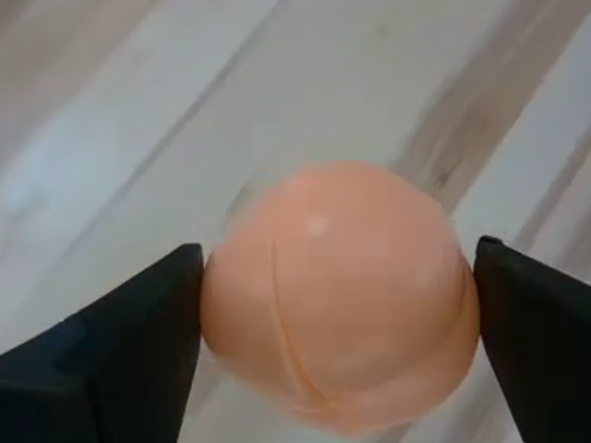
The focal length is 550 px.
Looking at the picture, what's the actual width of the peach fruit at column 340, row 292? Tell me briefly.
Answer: 5.0 cm, roughly.
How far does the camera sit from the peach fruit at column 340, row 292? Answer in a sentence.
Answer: Its depth is about 8.8 cm.
